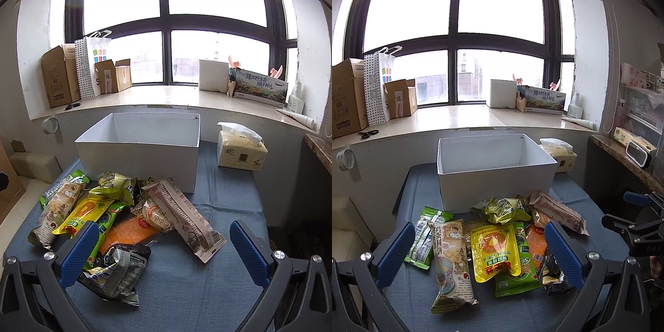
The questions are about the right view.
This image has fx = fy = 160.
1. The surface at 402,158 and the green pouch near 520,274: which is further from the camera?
surface at 402,158
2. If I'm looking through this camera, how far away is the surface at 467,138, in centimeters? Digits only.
48.9
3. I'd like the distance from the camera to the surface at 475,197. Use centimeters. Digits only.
35.4
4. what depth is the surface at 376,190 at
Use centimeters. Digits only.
53.4
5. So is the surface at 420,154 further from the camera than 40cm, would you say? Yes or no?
yes
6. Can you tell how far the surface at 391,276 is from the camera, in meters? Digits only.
0.056
